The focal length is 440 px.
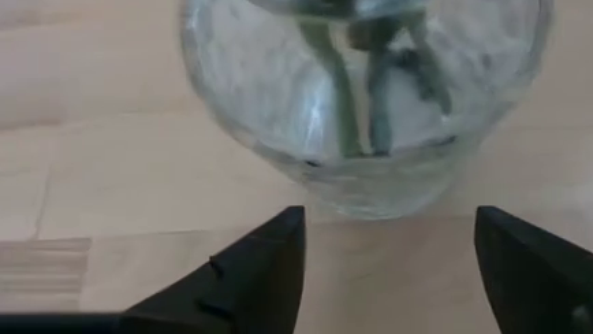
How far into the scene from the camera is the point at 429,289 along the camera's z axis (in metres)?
0.136

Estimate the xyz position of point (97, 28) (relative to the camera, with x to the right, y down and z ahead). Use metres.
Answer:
(-0.085, -0.060, 0.196)

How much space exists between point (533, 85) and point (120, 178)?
15.4 centimetres

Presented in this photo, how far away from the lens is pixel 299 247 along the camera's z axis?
0.314 ft

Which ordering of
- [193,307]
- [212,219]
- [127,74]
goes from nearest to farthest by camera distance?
[193,307] < [212,219] < [127,74]

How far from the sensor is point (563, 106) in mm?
145

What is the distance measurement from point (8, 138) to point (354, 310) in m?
0.150

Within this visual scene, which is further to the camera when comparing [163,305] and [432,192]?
[432,192]

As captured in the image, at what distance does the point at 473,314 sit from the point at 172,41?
0.501 ft

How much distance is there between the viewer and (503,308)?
0.087 metres

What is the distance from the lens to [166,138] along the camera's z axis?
172mm

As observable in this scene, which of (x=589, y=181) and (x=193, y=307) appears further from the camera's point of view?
(x=589, y=181)

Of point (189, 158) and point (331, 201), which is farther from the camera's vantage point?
point (189, 158)

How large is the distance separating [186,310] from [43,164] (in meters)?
0.145

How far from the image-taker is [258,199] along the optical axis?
157mm

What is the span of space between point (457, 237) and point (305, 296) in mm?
52

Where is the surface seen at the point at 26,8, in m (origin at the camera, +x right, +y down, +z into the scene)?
(-0.120, -0.071, 0.208)

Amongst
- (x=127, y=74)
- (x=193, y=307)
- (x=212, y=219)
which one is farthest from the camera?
(x=127, y=74)

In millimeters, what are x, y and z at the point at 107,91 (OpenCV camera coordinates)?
(-75, -31, 185)

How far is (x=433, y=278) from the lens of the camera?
5.39 inches

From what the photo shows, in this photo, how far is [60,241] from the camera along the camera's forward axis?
0.167m

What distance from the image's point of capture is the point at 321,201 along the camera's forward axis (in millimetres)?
152

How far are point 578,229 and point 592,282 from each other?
0.083 meters
